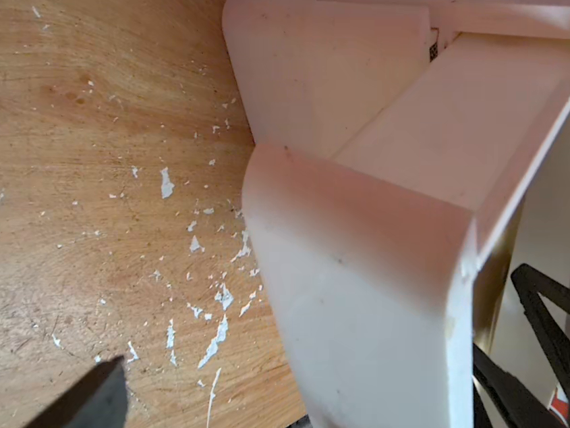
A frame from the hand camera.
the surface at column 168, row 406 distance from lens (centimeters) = 37.4
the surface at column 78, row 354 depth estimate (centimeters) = 30.4
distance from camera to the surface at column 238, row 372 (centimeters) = 42.6
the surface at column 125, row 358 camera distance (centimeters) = 33.0
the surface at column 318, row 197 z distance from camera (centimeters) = 13.5
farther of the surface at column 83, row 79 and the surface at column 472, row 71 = surface at column 83, row 79
